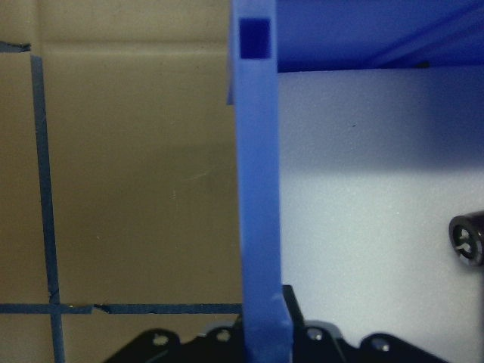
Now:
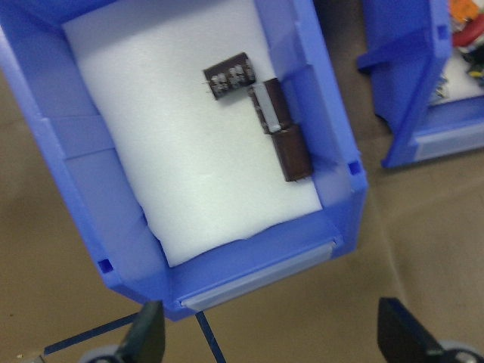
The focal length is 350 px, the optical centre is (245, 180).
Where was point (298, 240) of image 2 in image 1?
out of view
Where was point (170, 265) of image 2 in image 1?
out of view
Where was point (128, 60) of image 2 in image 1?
out of view
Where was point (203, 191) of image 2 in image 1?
out of view
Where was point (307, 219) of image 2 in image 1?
out of view
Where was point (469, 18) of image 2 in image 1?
out of view
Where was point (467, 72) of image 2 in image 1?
out of view
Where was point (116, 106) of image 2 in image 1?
out of view
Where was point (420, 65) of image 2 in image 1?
out of view
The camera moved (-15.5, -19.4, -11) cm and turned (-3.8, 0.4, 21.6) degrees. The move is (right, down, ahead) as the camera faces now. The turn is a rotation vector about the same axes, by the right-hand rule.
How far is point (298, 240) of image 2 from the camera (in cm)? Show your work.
Match in image 1: out of view, so can't triangulate
Depth by eye ≈ 33.9 cm
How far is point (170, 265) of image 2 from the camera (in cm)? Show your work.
Match in image 1: out of view, so can't triangulate
Depth by eye ≈ 36.4 cm
